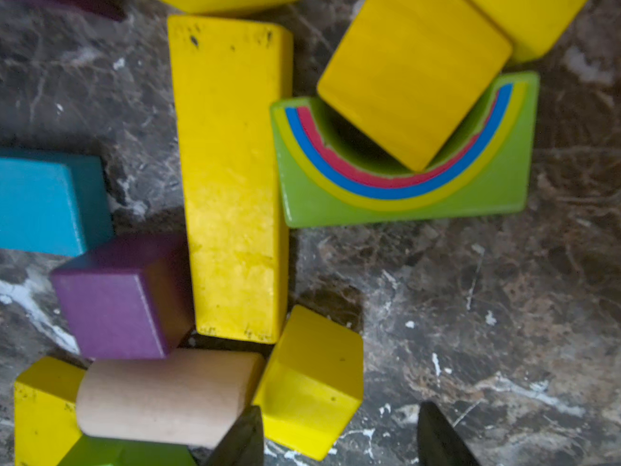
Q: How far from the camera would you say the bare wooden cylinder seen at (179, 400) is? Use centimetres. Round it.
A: 11 cm
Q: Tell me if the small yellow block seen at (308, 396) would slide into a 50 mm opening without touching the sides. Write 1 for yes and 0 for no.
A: 1
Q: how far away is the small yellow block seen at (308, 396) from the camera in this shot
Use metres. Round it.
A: 0.10 m
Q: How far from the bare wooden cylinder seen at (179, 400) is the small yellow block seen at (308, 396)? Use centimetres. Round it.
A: 5 cm
